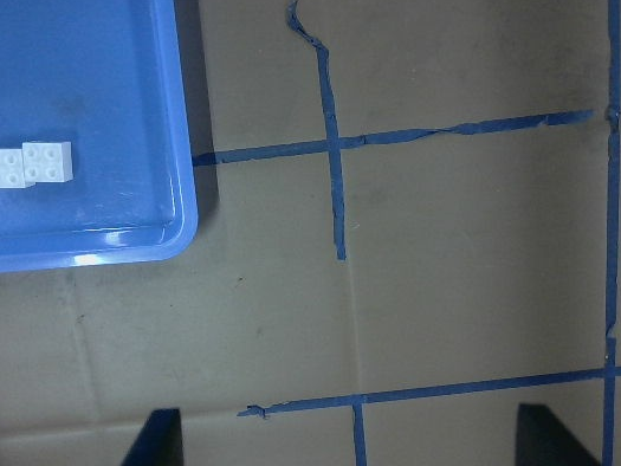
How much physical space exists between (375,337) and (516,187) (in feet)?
0.599

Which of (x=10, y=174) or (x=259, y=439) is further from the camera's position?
(x=259, y=439)

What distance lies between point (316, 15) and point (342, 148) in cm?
10.9

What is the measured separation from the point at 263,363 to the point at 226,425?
7.3 cm

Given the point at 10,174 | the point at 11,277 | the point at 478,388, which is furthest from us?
the point at 478,388

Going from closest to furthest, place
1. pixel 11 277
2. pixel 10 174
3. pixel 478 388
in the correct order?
pixel 10 174 < pixel 11 277 < pixel 478 388

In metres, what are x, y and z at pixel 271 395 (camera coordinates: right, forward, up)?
(-0.037, 0.517, -0.152)

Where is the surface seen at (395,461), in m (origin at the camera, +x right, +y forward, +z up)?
(0.083, 0.537, -0.222)

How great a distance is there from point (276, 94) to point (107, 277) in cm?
22.0

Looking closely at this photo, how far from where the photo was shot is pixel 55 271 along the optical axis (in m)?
0.486

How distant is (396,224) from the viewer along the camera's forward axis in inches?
18.84

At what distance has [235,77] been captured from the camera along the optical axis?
1.464 ft

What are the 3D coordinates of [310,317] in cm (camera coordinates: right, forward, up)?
(0.0, 49.9, -7.7)

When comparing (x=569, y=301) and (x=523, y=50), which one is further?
(x=569, y=301)

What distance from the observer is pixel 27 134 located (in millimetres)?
455

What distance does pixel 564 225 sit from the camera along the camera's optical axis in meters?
0.481

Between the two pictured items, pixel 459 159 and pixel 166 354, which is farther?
pixel 166 354

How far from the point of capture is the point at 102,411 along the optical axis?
20.43 inches

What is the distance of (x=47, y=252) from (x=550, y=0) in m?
0.459

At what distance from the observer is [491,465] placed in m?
0.540

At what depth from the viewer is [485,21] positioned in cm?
43.8

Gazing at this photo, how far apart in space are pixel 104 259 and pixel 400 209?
0.252 m

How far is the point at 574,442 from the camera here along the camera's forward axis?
12.4 cm
